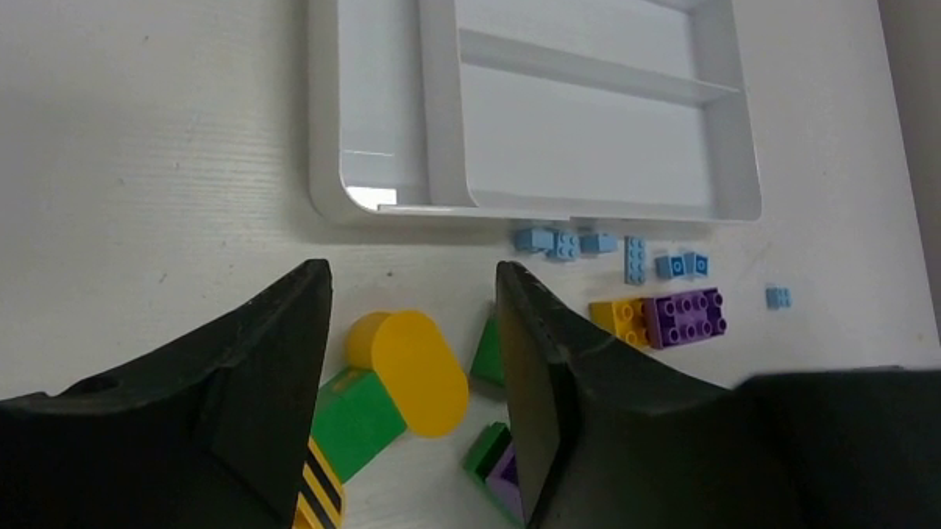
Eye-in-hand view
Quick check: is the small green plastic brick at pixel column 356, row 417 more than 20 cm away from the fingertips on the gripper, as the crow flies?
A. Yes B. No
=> B
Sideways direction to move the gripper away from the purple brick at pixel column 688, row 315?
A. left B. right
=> A
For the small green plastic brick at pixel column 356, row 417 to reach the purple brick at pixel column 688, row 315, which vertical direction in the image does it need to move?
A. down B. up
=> B
